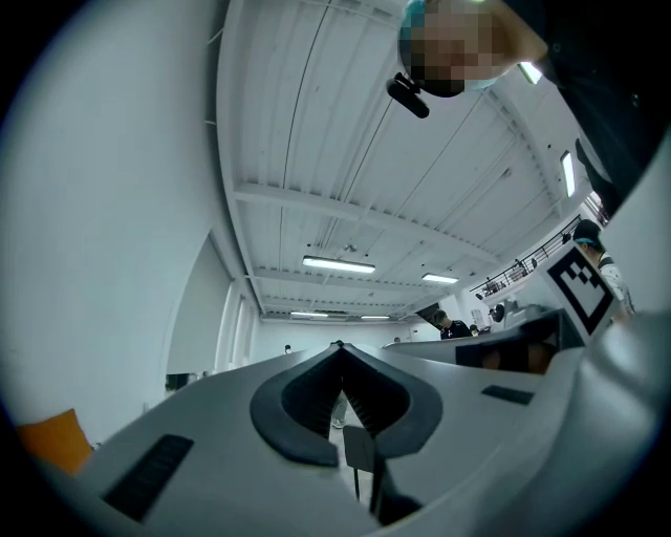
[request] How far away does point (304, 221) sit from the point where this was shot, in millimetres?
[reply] 2084 mm from the camera.
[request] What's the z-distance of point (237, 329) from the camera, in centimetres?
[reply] Estimated at 301.0 cm.
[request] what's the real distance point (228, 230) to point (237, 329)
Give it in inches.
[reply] It's about 92.2 in.
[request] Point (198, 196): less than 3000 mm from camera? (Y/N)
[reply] Y
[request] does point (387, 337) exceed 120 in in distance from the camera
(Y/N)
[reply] Y
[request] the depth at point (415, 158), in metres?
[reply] Around 1.351 m.
